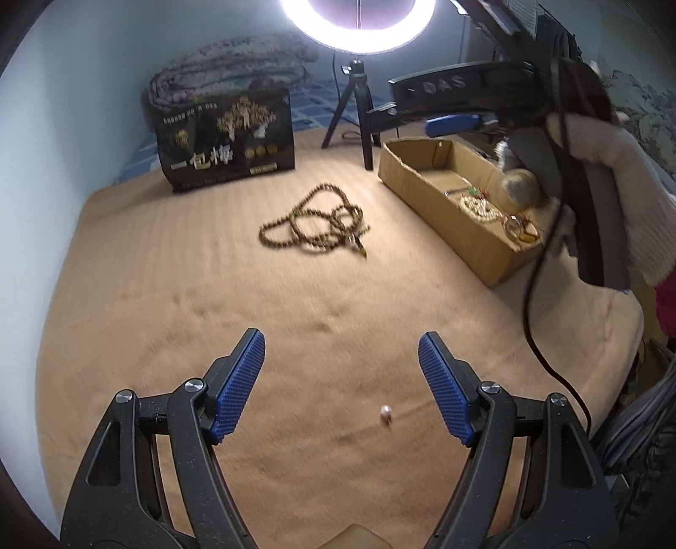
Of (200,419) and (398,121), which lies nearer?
(200,419)

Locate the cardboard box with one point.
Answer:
(435, 198)

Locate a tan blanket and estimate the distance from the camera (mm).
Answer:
[168, 295], 244 mm

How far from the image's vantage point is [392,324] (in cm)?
23.5

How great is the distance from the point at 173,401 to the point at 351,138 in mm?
586

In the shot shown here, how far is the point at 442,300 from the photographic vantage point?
252mm

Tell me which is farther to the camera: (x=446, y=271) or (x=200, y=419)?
(x=446, y=271)

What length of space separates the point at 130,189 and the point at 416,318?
585 millimetres

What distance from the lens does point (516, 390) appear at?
18.4 cm

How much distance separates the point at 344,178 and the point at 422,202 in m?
0.15

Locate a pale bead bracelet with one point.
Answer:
[479, 207]

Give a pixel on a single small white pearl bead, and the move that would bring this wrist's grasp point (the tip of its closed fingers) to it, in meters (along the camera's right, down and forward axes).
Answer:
(385, 411), offset (0.037, 0.079, 0.049)

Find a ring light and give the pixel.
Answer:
[359, 25]

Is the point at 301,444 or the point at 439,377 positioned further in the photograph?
the point at 301,444

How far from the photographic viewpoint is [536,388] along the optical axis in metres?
0.18

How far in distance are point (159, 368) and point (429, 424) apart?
246 mm

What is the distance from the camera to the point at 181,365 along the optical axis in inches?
7.69

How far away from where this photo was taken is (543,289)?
0.26 m

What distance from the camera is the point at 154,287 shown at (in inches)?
9.83

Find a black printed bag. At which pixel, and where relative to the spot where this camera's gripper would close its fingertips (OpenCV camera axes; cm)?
(225, 139), offset (-18.6, -24.3, 23.2)

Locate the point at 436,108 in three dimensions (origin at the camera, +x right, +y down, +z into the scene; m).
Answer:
(0.053, -0.085, 0.114)

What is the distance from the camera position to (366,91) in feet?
1.25

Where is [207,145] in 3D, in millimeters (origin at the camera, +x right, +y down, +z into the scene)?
(-217, -200, 356)
